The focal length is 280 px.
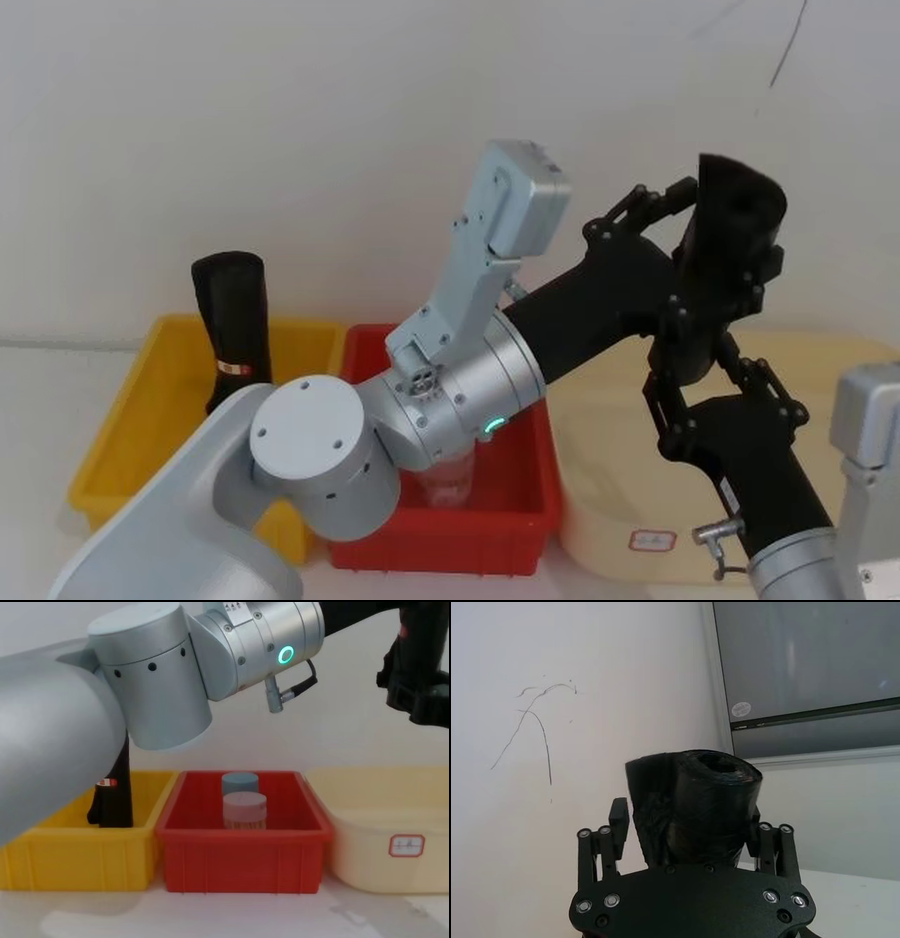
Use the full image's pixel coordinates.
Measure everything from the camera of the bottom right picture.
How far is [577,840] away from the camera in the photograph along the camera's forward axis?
422 mm

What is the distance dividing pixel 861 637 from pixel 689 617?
51.2 cm

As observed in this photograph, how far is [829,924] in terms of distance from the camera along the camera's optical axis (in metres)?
0.528

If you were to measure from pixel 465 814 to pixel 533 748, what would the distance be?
10.9 cm

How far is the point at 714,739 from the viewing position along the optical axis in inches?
36.03

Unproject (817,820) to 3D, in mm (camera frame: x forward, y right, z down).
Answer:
(739, 383, 132)

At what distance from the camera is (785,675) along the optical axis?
91.3 centimetres

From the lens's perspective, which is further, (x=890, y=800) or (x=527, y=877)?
(x=890, y=800)

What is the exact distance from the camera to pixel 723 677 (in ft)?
3.248

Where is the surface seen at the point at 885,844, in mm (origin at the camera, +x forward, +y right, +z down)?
(687, 532, 183)

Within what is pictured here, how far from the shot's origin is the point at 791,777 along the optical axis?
74.3 cm

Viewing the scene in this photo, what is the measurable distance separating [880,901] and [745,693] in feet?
2.326

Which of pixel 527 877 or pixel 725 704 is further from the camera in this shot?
pixel 725 704

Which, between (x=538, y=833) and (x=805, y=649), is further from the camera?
(x=805, y=649)

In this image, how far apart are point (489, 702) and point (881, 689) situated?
99.1 cm

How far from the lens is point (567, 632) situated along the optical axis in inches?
15.53

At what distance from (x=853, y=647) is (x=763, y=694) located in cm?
28.6

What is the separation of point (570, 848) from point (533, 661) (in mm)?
266

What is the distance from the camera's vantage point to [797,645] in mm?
876

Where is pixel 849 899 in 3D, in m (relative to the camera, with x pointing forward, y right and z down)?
(0.609, 0.388, 0.286)

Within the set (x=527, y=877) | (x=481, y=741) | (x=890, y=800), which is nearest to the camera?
(x=481, y=741)

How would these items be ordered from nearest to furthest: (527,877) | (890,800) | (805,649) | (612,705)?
(527,877)
(612,705)
(890,800)
(805,649)

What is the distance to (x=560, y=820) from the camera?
1.298ft
